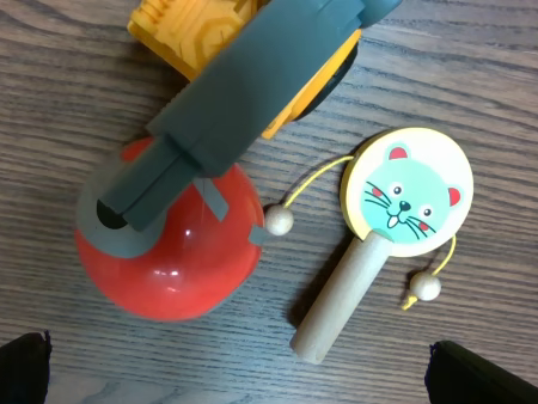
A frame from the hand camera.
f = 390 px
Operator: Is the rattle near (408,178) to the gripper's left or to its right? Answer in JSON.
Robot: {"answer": "right"}
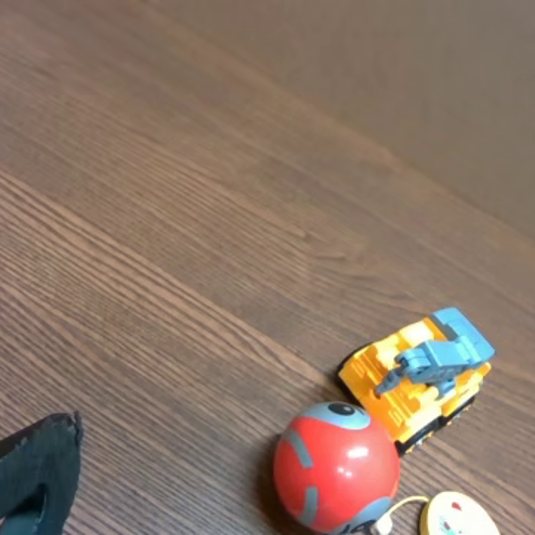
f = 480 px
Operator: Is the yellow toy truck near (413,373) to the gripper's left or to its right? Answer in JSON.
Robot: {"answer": "right"}
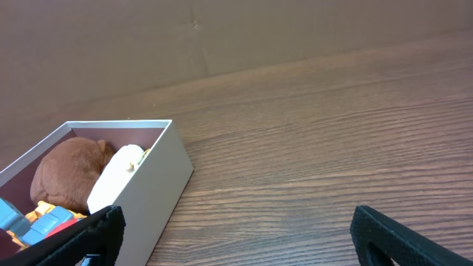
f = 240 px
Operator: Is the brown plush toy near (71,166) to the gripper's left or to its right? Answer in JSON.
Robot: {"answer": "left"}
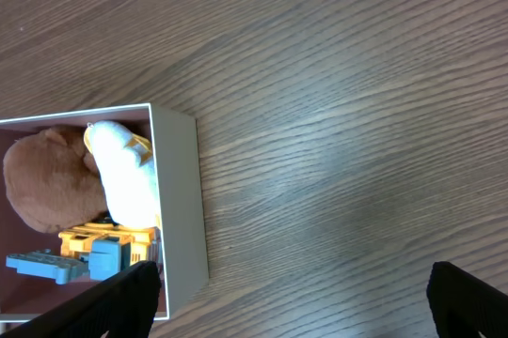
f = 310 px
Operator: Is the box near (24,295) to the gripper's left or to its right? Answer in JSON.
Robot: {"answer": "left"}
